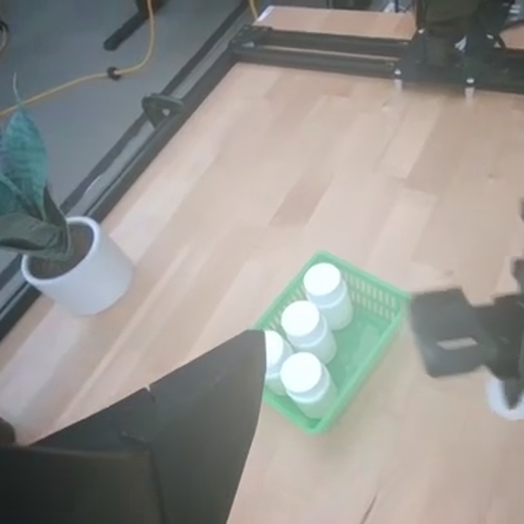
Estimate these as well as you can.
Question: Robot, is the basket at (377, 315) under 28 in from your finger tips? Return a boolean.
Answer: true

